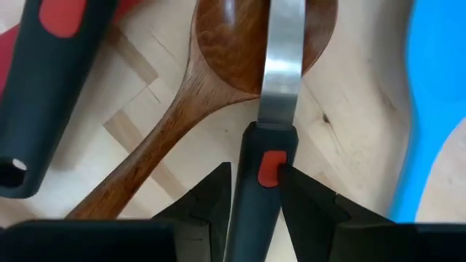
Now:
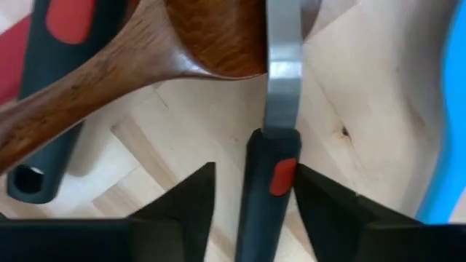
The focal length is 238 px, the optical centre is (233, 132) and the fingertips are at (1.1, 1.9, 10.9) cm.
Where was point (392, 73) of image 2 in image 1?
[365, 63]
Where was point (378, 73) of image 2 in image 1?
[352, 65]
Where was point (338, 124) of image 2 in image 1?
[319, 112]
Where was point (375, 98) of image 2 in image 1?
[350, 87]
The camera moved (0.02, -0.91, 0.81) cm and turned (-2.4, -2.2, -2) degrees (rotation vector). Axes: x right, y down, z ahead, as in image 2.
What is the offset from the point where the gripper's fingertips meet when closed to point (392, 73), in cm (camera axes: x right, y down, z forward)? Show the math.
Same point in image 1: (365, 63)
Lens distortion: small
Corrected for the turn = (365, 63) rotated by (2.4, 2.2, 2) degrees = (382, 55)
Shift in y = 55 - 73 = -18 px
Pixels from centre = 55 - 132 = -77 px
Depth = (focal length * move down - pixels from centre * move ahead) / shift = (238 * (-0.91) - (-77) * 0.81) / (-18) = (-216.58 - (-62.37)) / (-18) = -154.21 / (-18) = 8.6 cm
Right of the camera = (x - centre x) * depth / focal length = (392 - 233) * 8.6 / 238 = 5.7 cm
Down from the camera = (y - centre y) * depth / focal length = (73 - 132) * 8.6 / 238 = -2.1 cm
Offset = (right, down, depth) - fingertips = (5.7, -2.1, 8.6) - (1.1, 1.9, 10.9) = (4.6, -4.0, -2.3) cm
Between the fingers? no
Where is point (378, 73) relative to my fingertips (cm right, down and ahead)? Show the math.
Same point in image 1: (352, 65)
Lens distortion: small
Corrected for the turn = (352, 65) rotated by (2.4, 2.2, 2) degrees = (368, 57)
Shift in y = 57 - 73 = -16 px
Pixels from centre = 57 - 132 = -75 px
Depth = (focal length * move down - pixels from centre * move ahead) / shift = (238 * (-0.91) - (-75) * 0.81) / (-16) = (-216.58 - (-60.75)) / (-16) = -155.83 / (-16) = 9.7 cm
Right of the camera = (x - centre x) * depth / focal length = (378 - 233) * 9.7 / 238 = 5.9 cm
Down from the camera = (y - centre y) * depth / focal length = (73 - 132) * 9.7 / 238 = -2.4 cm
Offset = (right, down, depth) - fingertips = (5.9, -2.4, 9.7) - (1.1, 1.9, 10.9) = (4.8, -4.3, -1.2) cm
Between the fingers? no
